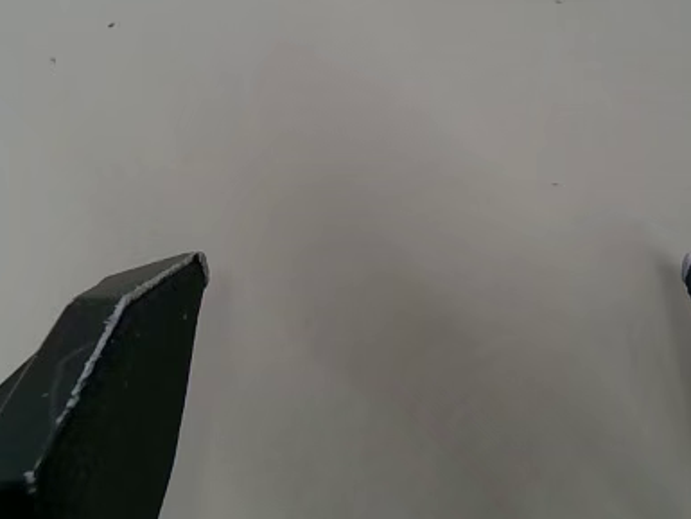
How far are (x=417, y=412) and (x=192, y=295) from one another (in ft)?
0.117

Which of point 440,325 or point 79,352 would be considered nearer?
point 79,352

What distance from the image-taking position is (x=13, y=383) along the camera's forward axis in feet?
0.224

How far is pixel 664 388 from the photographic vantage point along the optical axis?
97 millimetres

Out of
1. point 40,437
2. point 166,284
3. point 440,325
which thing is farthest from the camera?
point 440,325

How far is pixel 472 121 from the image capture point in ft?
0.397

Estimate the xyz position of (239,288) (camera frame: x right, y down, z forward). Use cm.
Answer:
(-1.7, 0.4, 11.4)

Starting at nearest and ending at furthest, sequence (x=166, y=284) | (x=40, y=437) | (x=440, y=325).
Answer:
(x=40, y=437), (x=166, y=284), (x=440, y=325)

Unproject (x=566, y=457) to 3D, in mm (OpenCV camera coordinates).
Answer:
(30, 27, 96)

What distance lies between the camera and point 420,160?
0.119 metres

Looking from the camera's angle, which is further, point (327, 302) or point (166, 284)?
point (327, 302)

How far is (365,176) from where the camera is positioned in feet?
0.394

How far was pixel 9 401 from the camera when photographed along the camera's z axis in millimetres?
66

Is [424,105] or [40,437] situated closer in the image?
[40,437]

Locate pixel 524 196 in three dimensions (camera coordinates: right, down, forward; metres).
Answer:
(0.029, -0.010, 0.113)

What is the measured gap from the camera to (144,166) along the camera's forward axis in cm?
12.9

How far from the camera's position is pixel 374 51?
0.431 feet

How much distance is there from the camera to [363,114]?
0.126 metres

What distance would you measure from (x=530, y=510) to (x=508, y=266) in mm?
35

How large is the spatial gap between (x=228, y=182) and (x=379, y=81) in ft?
0.107

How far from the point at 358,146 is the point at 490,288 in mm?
35
